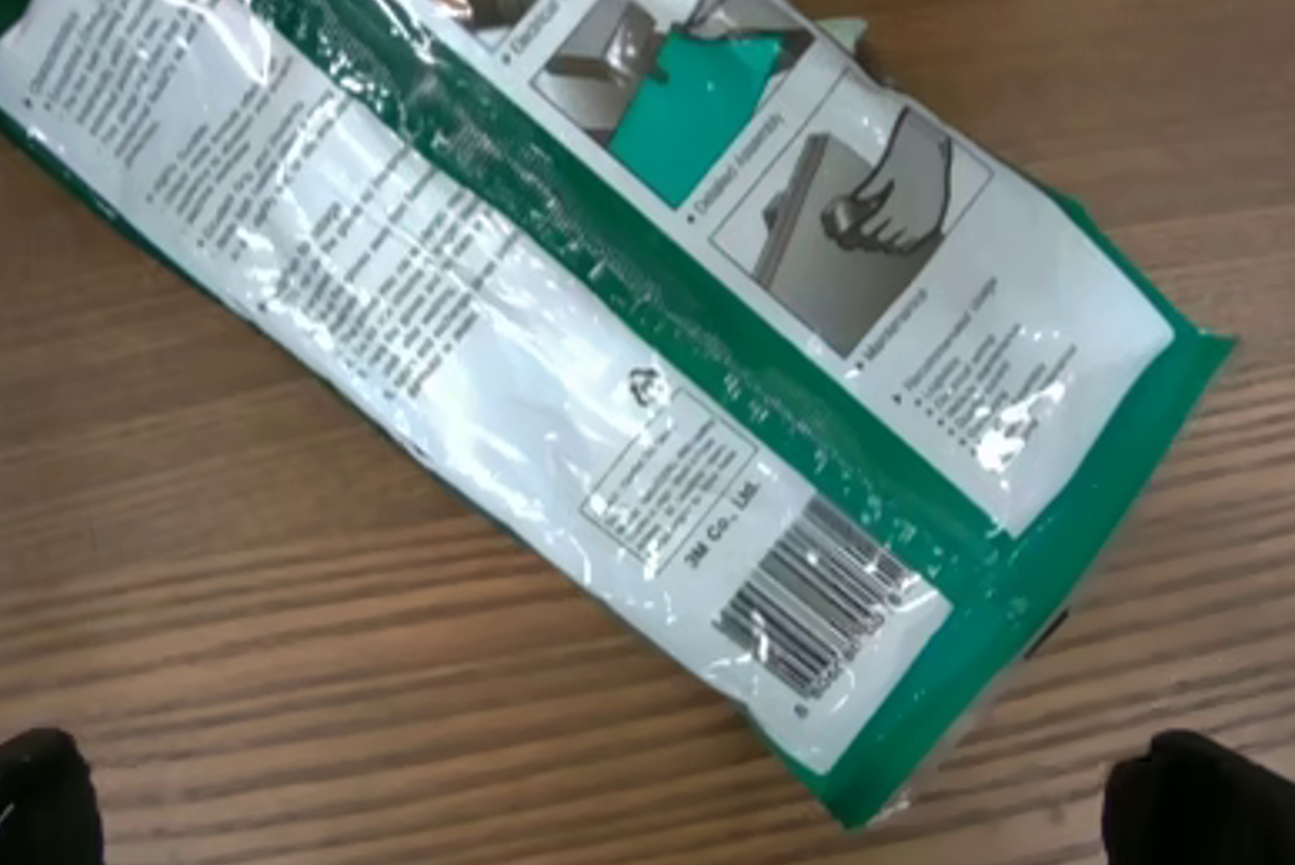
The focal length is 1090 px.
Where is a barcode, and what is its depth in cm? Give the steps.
Position in the image: (812, 602)
Opposite edges: (762, 666), (866, 540)
Apparent size = sqrt((866 - 762)**2 + (666 - 540)**2) = 163 px
Real size ~ 3.5 cm
Distance from the camera = focal length * real size / apparent size = 1090 * 3.5 / 163 = 23.4 cm
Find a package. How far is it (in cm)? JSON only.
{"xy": [362, 35], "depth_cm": 21.4}
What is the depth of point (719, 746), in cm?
26.1
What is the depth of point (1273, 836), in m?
0.077
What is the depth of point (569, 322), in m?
0.220
